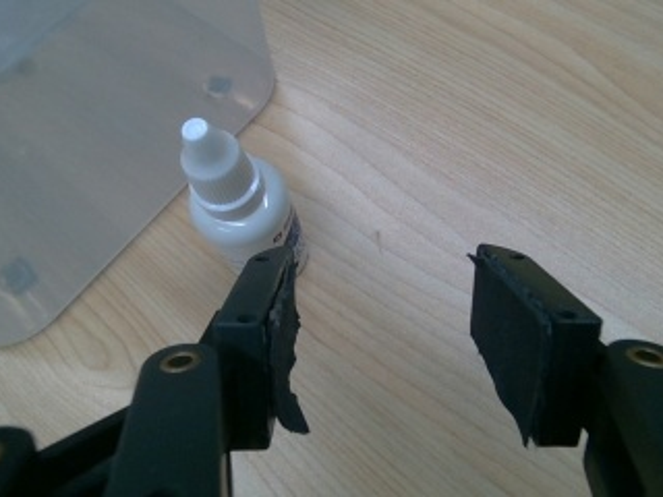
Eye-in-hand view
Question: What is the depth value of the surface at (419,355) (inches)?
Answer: About 6.4in.

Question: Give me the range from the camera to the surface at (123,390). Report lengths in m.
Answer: About 0.168m.

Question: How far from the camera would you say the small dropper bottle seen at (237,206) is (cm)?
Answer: About 12.4cm.

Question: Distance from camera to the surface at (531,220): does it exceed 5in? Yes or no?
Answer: Yes.

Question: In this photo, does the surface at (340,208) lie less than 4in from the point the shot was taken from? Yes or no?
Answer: No.

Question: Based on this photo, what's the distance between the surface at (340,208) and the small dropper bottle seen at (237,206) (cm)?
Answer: About 7.0cm.

